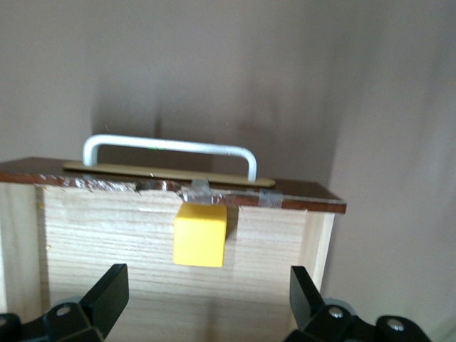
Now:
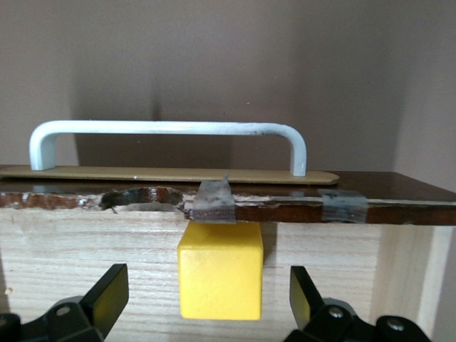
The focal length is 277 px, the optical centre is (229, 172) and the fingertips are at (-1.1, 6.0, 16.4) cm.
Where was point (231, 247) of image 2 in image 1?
[207, 220]
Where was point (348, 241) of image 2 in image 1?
[284, 224]
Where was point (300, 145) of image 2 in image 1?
[253, 163]
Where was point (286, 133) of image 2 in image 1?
[245, 155]
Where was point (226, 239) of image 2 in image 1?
[204, 216]
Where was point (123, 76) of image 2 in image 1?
[135, 96]
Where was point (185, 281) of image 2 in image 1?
[177, 241]
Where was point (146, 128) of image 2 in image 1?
[159, 145]
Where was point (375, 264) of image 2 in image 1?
[301, 241]
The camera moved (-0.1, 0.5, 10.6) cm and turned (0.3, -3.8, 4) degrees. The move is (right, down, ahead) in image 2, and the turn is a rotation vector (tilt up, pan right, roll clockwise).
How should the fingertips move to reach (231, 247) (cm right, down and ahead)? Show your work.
Match in image 1: (207, 220)
Lens distortion: small
Without the rotation = (207, 220) rotated by (-0.3, 3.8, -4) degrees = (229, 222)
Disparity in y = 222 - 247 = -25 px
Pixels from centre = 222 - 172 = 50 px
Depth = (focal length * move down - pixels from centre * move ahead) / disparity = (277 * 0.5 - 50 * 10.6) / (-25) = (138.5 - 530) / (-25) = -391.5 / (-25) = 15.7 cm
Right of the camera = (x - centre x) * depth / focal length = (231 - 229) * 15.7 / 277 = 0.1 cm
Down from the camera = (y - centre y) * depth / focal length = (247 - 172) * 15.7 / 277 = 4.3 cm
From the fingertips = (right, down, depth) - fingertips = (0.1, 4.3, 15.7) - (-1.1, 6.0, 16.4) = (1.2, -1.7, -0.7) cm
Would the fingertips close on that exact spot? maybe
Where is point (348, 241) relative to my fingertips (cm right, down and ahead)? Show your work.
Match in image 1: (284, 224)
Lens distortion: small
Without the rotation = (284, 224) rotated by (-0.3, 3.8, -4) degrees = (307, 222)
Disparity in x = 307 - 348 = -41 px
Pixels from centre = 307 - 229 = 78 px
Depth = (focal length * move right - pixels from centre * move ahead) / disparity = (277 * (-0.1) - 78 * 10.6) / (-41) = (-27.7 - 826.8) / (-41) = -854.5 / (-41) = 20.8 cm
Right of the camera = (x - centre x) * depth / focal length = (348 - 229) * 20.8 / 277 = 8.9 cm
Down from the camera = (y - centre y) * depth / focal length = (241 - 172) * 20.8 / 277 = 5.2 cm
From the fingertips = (right, down, depth) - fingertips = (8.9, 5.2, 20.8) - (-1.1, 6.0, 16.4) = (10.0, -0.8, 4.4) cm
Would the fingertips close on that exact spot? no
